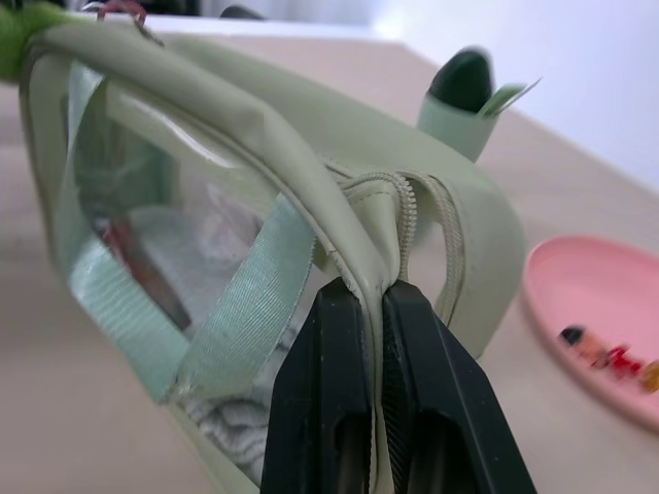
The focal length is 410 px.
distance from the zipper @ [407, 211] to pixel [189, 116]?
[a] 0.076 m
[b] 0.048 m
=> a
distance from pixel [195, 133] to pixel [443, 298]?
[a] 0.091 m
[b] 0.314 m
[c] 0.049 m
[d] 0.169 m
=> a
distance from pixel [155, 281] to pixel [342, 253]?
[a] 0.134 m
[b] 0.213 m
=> a
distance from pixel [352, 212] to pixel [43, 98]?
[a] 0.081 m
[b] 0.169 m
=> b
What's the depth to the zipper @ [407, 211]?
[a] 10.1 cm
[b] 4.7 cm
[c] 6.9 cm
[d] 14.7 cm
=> a
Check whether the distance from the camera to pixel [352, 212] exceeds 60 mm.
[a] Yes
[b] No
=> a
